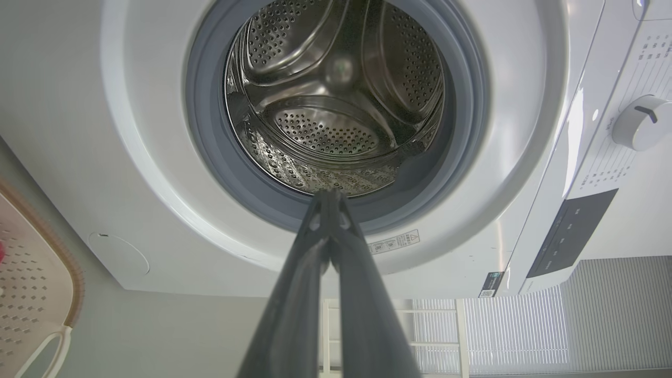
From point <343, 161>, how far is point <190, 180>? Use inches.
About 18.3 in.

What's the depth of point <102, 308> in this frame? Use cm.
About 49.0 cm.

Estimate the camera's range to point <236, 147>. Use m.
About 0.396 m.

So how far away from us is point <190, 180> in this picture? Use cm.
About 36.3 cm.

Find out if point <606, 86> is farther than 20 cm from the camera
Yes.

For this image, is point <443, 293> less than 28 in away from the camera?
Yes.

